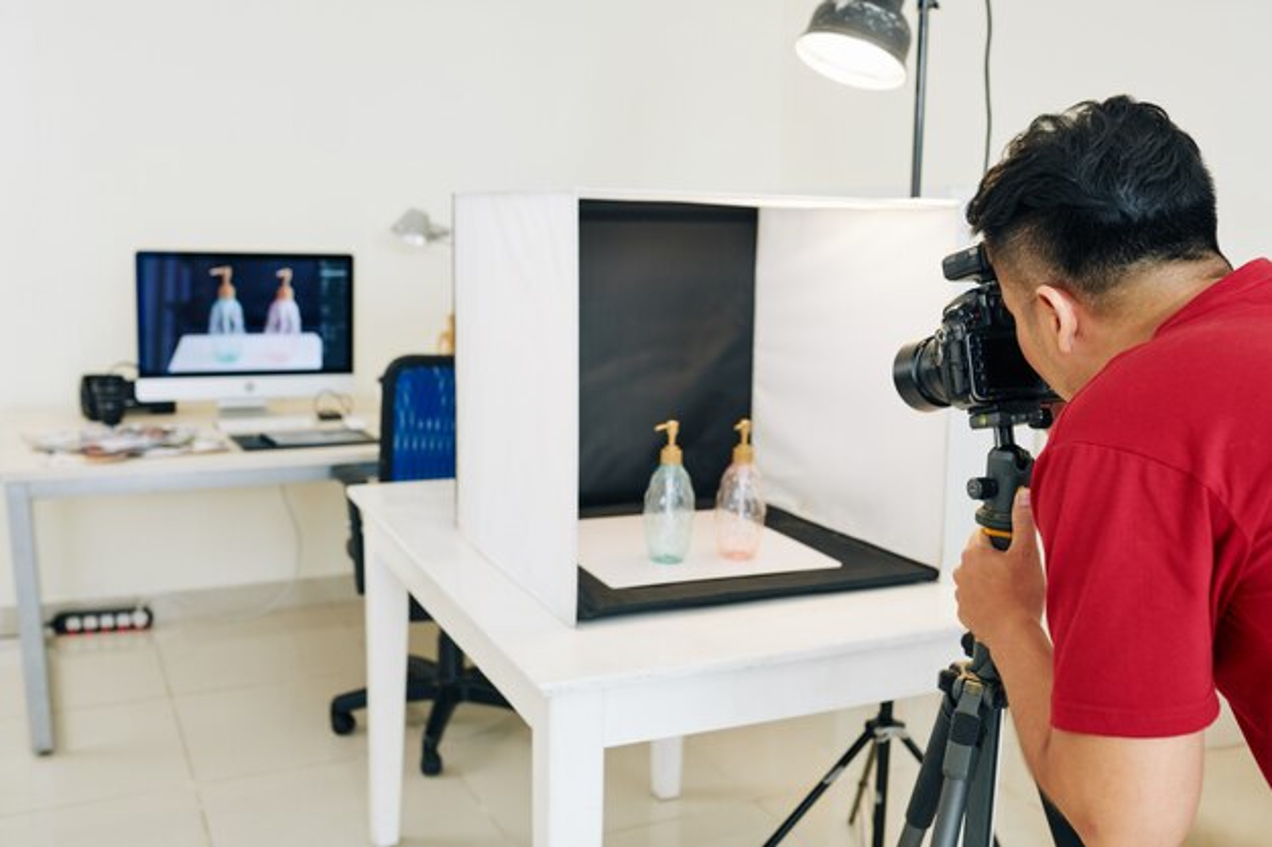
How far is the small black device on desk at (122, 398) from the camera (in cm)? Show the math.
Endpoints: (80, 404), (175, 404)
Actual size ≈ 26.7 cm
Apparent size = 175 − 80 = 95 px
Focal length ≈ 1170 px
Distance = focal length × actual size / apparent size = 1170 × 26.7 / 95 = 328.8 cm
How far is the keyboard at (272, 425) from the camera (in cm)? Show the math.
Endpoints: (217, 427), (316, 420)
Actual size ≈ 28.4 cm
Apparent size = √((316 − 217)² + (427 − 420)²) = 99 px
Distance = focal length × actual size / apparent size = 1170 × 28.4 / 99 = 335.6 cm
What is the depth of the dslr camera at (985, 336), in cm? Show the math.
Endpoints: (976, 244), (975, 429)
Actual size ≈ 19.2 cm
Apparent size = √((976 − 975)² + (429 − 244)²) = 185 px
Distance = focal length × actual size / apparent size = 1170 × 19.2 / 185 = 121.4 cm
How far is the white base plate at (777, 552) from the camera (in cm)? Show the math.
Endpoints: (580, 567), (819, 551)
Actual size ≈ 36.8 cm
Apparent size = √((819 − 580)² + (567 − 551)²) = 240 px
Distance = focal length × actual size / apparent size = 1170 × 36.8 / 240 = 179.4 cm
